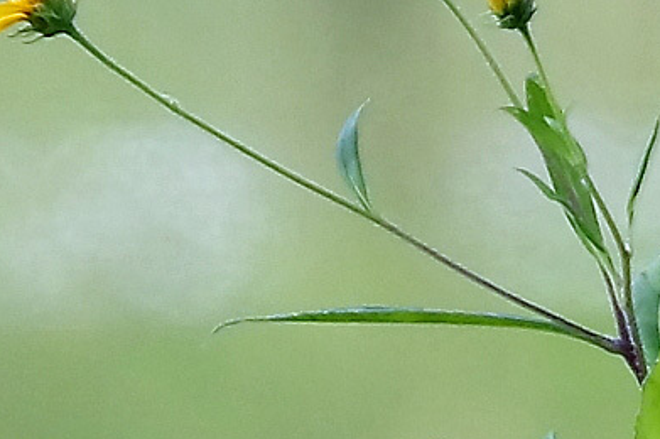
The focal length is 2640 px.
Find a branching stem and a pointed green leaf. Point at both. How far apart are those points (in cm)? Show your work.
Branching stem: pixel (350, 205), depth ~ 88.1 cm
Pointed green leaf: pixel (400, 319), depth ~ 87.2 cm
Offset across the image ~ 4.3 cm
Depth offset = 88.1 - 87.2 = 0.9 cm
Total distance = sqrt(offset across the image**2 + depth offset**2) = sqrt(4.3**2 + 0.9**2) = 4.4 cm
